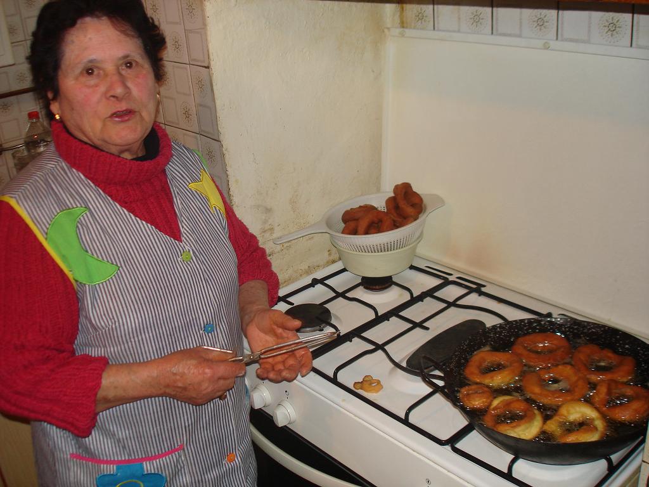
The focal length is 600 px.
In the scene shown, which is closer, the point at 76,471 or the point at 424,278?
the point at 76,471

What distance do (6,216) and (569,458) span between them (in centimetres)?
84

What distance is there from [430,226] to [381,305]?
0.28m

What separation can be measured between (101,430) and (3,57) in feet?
3.49

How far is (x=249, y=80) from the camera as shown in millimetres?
1202

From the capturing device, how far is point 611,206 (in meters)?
1.13

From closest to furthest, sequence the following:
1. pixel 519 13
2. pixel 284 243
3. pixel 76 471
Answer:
pixel 76 471, pixel 519 13, pixel 284 243

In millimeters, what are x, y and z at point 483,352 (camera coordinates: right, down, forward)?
(272, 186, 1028)

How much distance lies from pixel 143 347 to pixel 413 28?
91 centimetres

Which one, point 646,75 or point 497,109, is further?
point 497,109

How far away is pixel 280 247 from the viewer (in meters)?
1.39

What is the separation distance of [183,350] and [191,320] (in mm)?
66

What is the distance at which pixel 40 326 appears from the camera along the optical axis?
0.81 m

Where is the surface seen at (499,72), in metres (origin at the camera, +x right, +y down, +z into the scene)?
(0.35, -0.35, 1.22)

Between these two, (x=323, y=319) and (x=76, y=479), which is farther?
(x=323, y=319)

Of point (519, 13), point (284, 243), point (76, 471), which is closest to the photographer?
point (76, 471)

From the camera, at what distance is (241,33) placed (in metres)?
1.16

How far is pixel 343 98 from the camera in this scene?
1.40 meters

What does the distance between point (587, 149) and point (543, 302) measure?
336 millimetres

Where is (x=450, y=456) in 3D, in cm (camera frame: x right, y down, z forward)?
(19, 31, 88)

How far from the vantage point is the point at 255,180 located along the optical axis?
1287mm

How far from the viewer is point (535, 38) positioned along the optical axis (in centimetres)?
114

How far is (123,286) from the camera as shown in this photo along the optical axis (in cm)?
89
